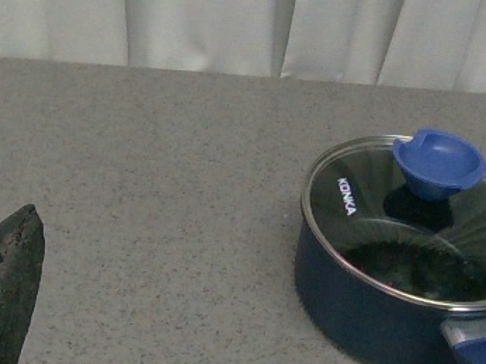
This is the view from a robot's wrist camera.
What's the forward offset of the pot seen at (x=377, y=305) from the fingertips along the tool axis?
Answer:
16.8 centimeters
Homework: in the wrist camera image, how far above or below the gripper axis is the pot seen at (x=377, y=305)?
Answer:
down: 20.7 centimeters
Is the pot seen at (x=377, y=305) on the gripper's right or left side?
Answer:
right
